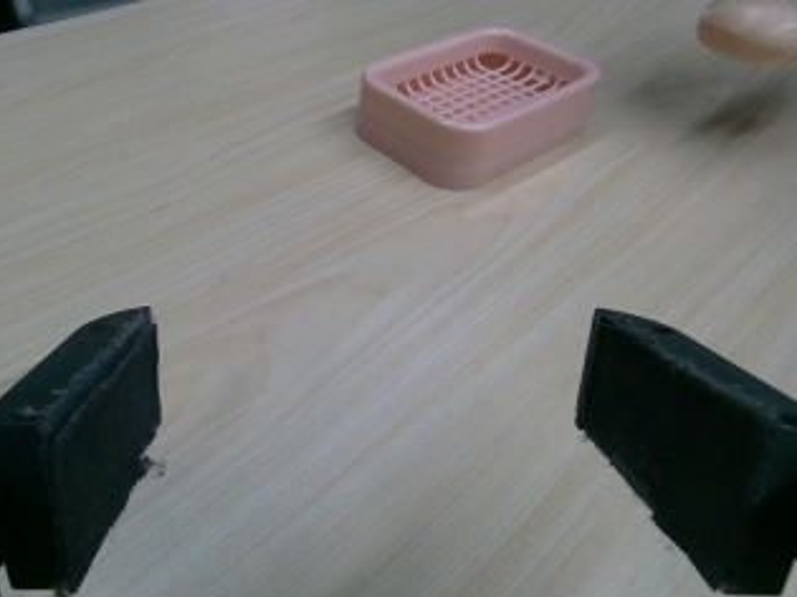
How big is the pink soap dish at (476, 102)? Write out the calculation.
Physical size: about 13.1 cm
Opposite edges: (368, 141), (598, 71)
Size in the image = sqrt((598 - 368)^2 + (141 - 71)^2) = 240 px
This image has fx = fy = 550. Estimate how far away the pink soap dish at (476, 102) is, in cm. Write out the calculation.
Depth = focal length * physical size / size in the image = 550 * 13.1 / 240 = 30.0 cm
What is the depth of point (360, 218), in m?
0.26
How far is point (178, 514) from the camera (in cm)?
16.5
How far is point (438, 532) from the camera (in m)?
0.16
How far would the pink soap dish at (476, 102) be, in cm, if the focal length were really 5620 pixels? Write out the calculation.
Depth = focal length * physical size / size in the image = 5620 * 13.1 / 240 = 306.8 cm
